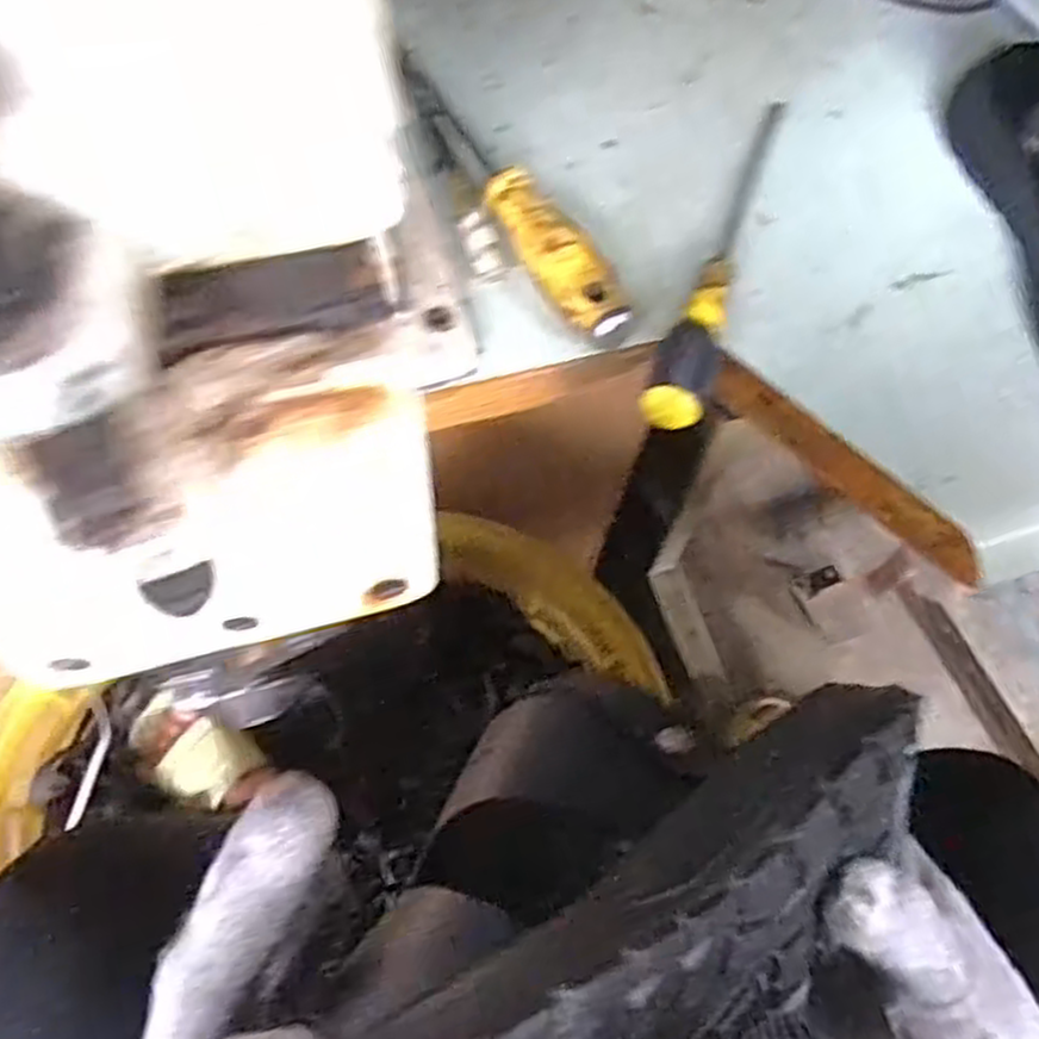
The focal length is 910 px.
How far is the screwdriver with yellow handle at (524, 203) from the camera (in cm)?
49.0
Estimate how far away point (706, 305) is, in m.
0.472
